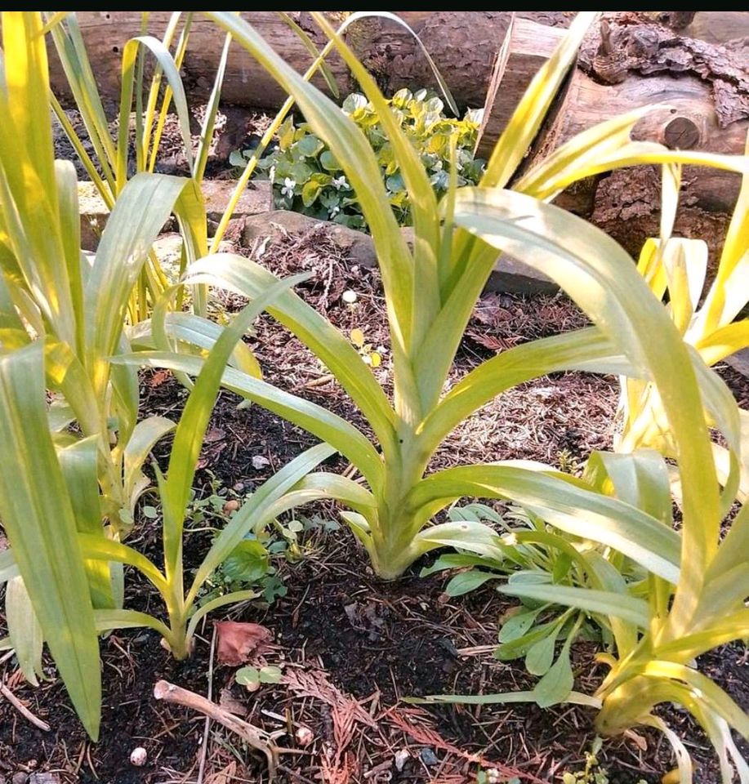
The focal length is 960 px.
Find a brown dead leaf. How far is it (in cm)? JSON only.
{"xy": [240, 641], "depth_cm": 76.7}
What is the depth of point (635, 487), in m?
0.692
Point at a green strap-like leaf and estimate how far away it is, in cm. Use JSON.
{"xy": [641, 345], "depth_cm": 57.2}
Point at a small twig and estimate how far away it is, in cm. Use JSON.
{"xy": [224, 719], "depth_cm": 70.1}
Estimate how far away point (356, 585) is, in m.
0.812
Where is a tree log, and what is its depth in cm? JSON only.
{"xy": [366, 35], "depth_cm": 154.4}
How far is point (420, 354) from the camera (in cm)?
69.3
